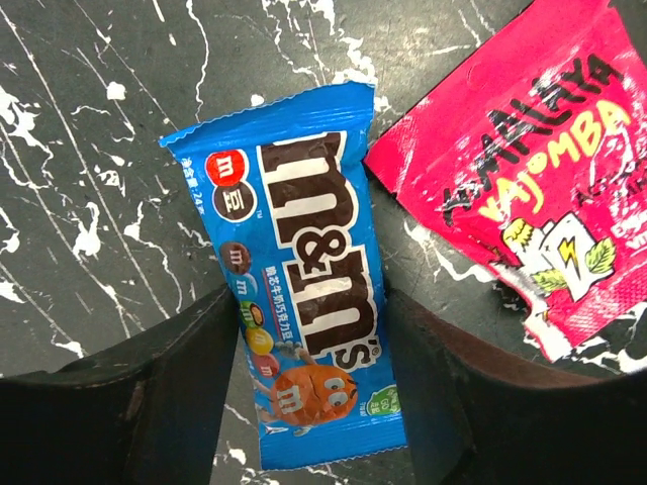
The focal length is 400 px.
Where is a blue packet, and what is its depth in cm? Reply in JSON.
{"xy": [275, 174], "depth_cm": 11.4}
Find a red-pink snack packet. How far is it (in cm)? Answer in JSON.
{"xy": [518, 161], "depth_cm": 12.7}
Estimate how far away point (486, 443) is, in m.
0.061
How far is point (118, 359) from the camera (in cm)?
7.7
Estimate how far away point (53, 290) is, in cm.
15.4
